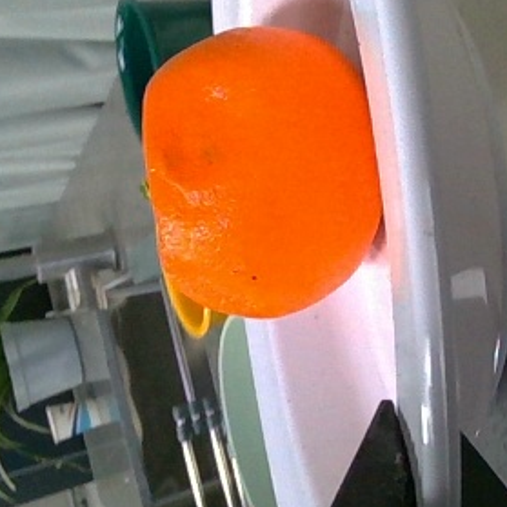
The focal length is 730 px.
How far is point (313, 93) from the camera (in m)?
0.133
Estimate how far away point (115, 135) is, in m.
0.760
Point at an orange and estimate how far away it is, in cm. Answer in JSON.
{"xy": [258, 133], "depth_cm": 13.0}
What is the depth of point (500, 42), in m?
0.220
